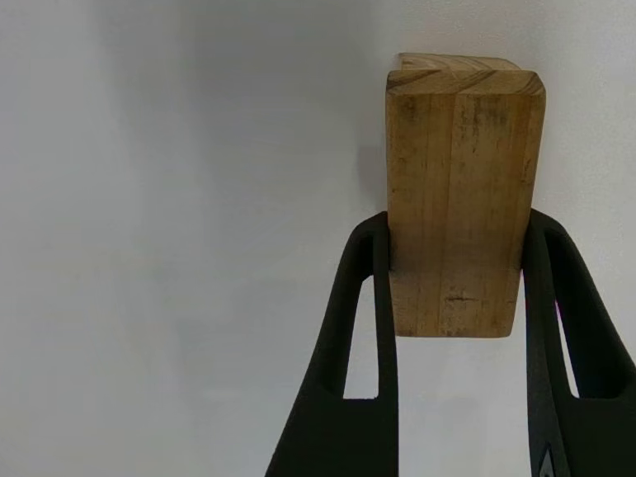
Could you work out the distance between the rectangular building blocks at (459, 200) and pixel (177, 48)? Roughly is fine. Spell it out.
four inches

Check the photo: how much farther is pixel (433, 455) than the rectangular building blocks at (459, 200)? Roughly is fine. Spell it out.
four inches

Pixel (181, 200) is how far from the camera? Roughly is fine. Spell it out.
eight inches

